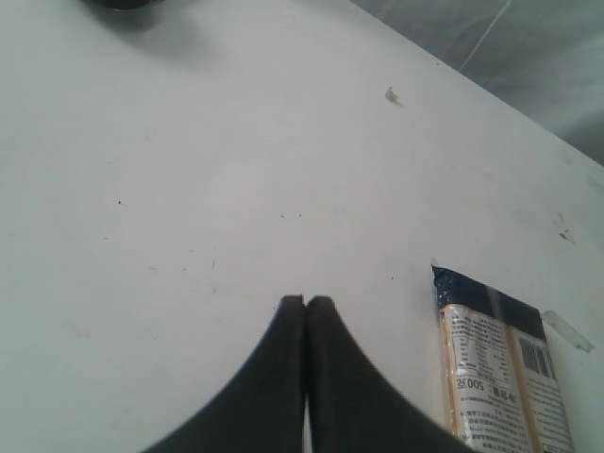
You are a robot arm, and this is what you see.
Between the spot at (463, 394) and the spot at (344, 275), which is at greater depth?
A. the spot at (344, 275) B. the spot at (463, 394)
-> A
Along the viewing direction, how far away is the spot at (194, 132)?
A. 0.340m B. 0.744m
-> A
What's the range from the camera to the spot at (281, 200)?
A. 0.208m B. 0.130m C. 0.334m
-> C
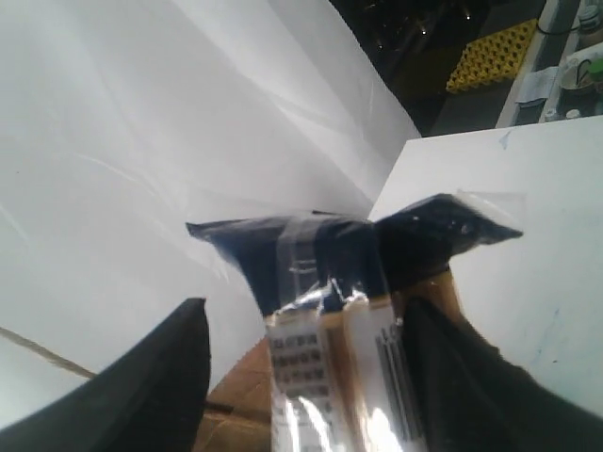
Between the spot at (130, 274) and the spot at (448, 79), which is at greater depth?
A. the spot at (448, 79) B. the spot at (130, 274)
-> A
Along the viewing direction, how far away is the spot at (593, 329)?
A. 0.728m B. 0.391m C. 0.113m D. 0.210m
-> B
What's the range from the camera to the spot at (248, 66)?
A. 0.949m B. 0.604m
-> B
